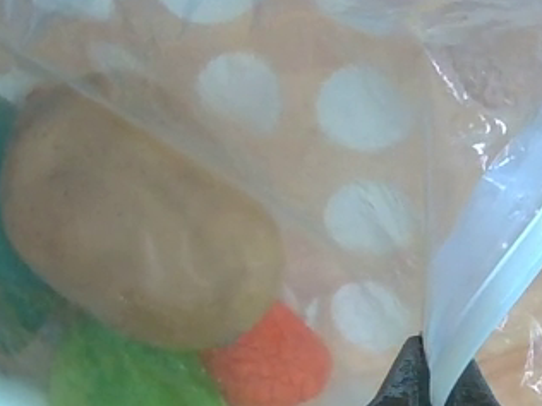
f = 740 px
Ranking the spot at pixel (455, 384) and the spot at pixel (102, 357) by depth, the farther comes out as the spot at pixel (102, 357).
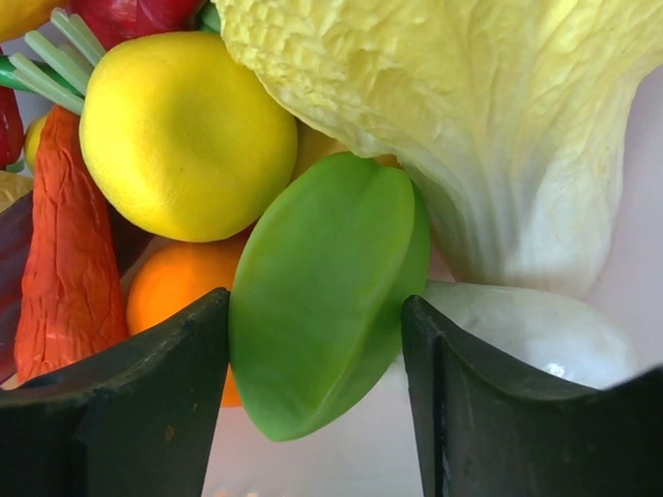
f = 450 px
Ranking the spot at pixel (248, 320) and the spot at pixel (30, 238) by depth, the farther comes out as the spot at pixel (30, 238).
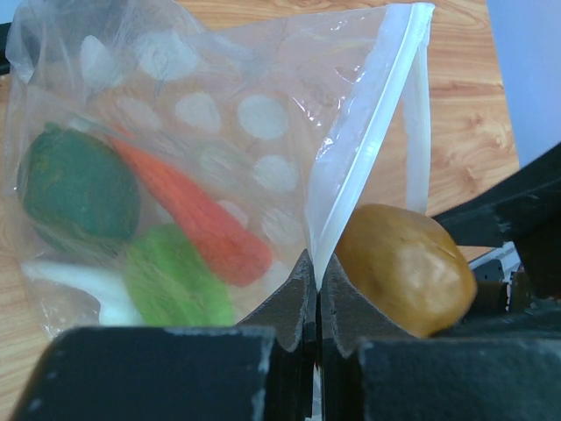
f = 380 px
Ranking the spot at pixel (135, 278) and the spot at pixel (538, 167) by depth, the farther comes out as the spot at pixel (135, 278).
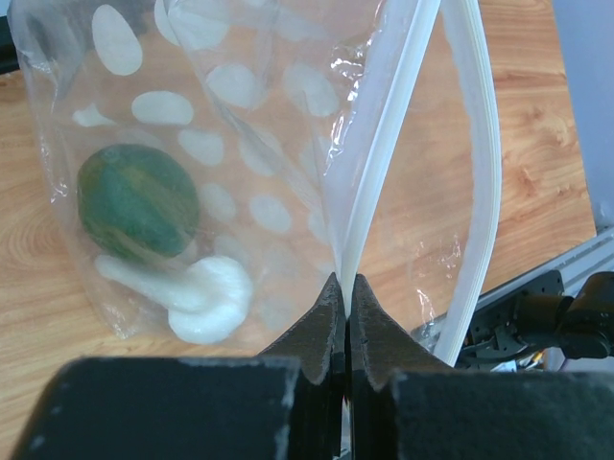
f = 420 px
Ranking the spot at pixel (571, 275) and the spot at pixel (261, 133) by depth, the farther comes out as the spot at pixel (571, 275).
